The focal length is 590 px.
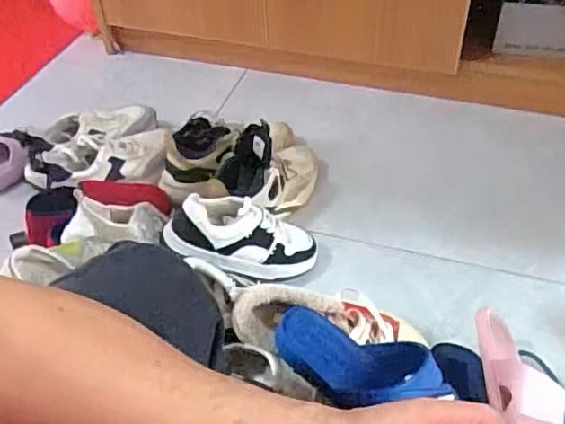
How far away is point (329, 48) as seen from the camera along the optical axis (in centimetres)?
131.0

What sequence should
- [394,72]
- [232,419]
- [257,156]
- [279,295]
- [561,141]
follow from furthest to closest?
[394,72], [561,141], [257,156], [279,295], [232,419]

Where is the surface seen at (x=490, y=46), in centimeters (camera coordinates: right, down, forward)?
(43.3, -34.4, 122.5)

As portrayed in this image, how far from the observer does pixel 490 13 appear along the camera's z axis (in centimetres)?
118.6

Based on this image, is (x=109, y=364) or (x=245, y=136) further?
(x=245, y=136)

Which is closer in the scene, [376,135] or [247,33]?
[376,135]

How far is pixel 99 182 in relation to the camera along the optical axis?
3.316ft

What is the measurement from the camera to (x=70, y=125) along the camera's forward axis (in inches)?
44.92

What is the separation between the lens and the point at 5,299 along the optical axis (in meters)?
0.312

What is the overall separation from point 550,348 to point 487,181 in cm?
39.6

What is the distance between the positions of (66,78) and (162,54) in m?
0.292

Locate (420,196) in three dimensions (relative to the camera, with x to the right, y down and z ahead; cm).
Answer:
(25.8, -2.9, 110.3)

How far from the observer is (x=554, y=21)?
1.175m

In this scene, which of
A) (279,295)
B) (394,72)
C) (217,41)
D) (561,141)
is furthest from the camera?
(217,41)

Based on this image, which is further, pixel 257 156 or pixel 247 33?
pixel 247 33

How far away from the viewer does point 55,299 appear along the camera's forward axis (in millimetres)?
321

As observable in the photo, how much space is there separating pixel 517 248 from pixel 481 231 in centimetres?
6.8

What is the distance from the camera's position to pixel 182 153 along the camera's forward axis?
3.515 ft

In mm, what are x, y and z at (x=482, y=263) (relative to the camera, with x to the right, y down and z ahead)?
(329, 85, 968)

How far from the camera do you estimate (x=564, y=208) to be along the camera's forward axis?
1053 mm

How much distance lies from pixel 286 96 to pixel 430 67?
0.330 metres

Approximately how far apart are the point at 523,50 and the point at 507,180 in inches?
11.58

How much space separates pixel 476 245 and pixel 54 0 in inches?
50.18
